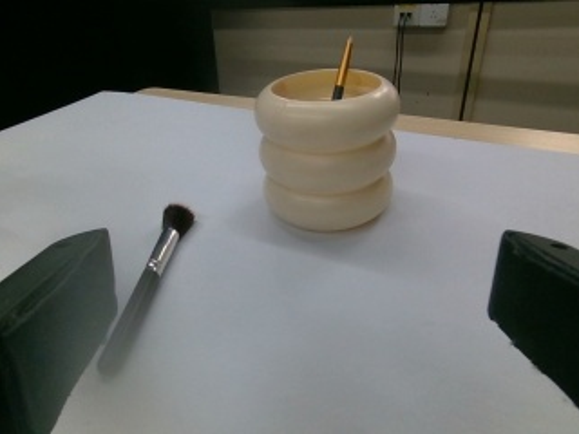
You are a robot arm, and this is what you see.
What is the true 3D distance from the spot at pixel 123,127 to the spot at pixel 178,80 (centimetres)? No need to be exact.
86 centimetres.
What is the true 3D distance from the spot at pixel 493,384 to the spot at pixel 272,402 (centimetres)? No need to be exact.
11 centimetres.
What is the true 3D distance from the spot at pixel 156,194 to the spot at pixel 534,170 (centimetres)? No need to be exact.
34 centimetres.
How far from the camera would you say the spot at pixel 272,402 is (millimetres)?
190 millimetres.
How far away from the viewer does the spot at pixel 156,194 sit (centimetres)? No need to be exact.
36 centimetres.
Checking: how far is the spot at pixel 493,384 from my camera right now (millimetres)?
192 millimetres.
